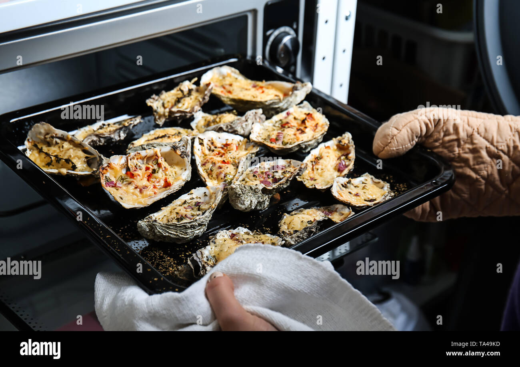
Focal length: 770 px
<question>Say the depth of the point at (149, 299). Report lengths in centimeters. No need to be exact.</question>
<answer>60</answer>
<question>The point at (276, 256) nearer to the lens than the point at (179, 144)?</question>
<answer>yes</answer>
<question>depth from camera for the oven knob located at (284, 49)
Report lengths in centimeters. No need to be exact.</question>
<answer>89</answer>
